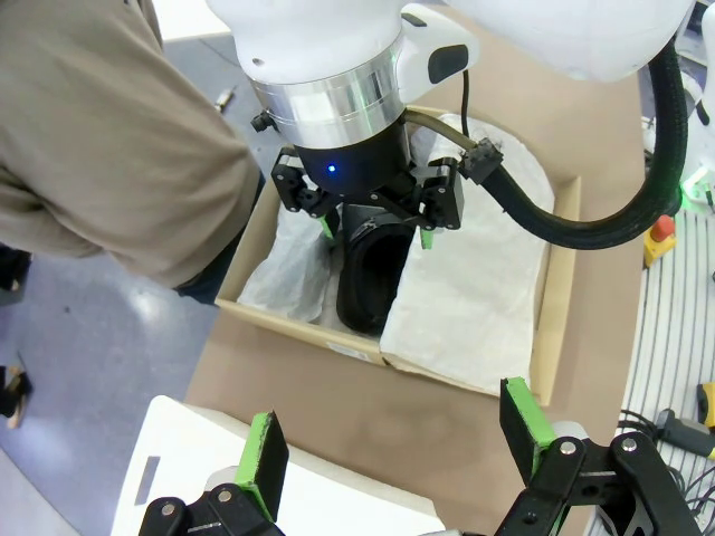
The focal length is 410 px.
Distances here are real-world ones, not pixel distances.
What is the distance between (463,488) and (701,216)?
74.0 centimetres

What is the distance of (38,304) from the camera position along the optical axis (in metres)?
1.90

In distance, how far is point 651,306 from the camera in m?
0.60

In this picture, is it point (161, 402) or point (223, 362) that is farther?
point (223, 362)

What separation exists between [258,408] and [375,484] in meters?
0.20

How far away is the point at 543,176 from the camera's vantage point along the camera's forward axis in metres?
0.52

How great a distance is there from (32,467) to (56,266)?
121.2cm

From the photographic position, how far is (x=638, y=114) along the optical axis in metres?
0.59

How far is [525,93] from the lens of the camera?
2.097ft

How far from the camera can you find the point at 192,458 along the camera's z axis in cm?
47.9

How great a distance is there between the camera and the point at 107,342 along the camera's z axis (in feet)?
5.62

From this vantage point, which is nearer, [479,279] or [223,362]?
[479,279]

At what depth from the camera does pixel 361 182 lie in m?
0.25

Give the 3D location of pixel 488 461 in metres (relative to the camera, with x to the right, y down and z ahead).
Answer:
(0.167, 0.239, 0.461)

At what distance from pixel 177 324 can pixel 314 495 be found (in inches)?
55.49

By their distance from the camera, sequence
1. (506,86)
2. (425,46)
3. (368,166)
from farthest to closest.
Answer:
(506,86) → (368,166) → (425,46)

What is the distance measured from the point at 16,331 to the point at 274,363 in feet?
8.03

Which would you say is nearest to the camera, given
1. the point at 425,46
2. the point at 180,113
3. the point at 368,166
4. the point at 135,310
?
the point at 425,46

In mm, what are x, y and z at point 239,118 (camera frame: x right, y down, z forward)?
(-605, -796, 1919)

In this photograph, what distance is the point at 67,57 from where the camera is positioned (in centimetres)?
34.9

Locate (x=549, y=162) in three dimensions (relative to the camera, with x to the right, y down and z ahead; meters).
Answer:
(0.307, -0.179, 0.586)

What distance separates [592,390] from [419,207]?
0.38 m

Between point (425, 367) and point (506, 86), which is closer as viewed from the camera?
point (425, 367)
